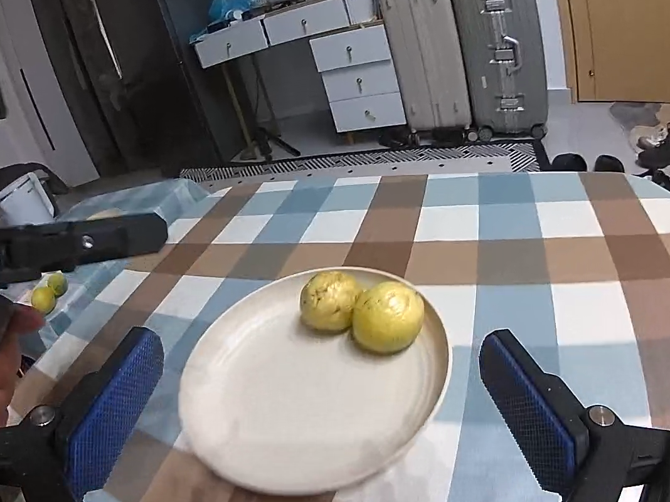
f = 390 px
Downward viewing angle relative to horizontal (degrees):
35
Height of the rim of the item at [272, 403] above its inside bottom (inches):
0.9
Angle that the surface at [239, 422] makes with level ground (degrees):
4
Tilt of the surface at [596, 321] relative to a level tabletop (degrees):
0
